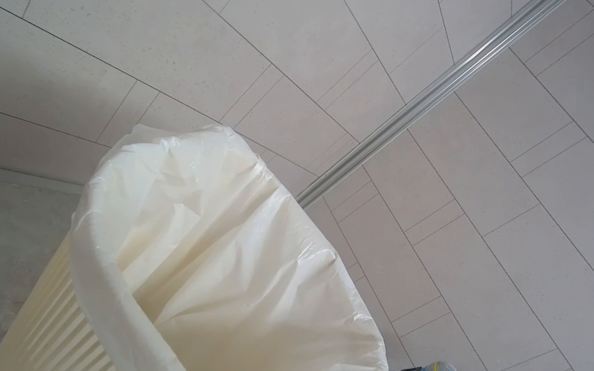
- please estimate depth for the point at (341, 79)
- Roughly 67.3 cm
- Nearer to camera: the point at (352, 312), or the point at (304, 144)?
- The point at (352, 312)
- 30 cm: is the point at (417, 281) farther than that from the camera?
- Yes
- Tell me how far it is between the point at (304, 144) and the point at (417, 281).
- Roughly 39.9 cm
